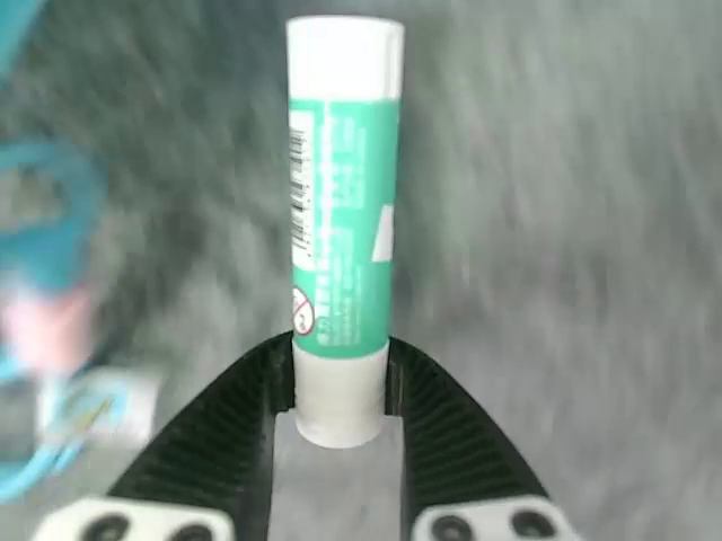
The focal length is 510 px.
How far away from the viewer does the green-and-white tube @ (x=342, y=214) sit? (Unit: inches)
3.7 in.
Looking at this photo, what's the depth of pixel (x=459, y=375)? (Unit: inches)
5.4 in.
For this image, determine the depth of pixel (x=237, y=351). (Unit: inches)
5.3 in.
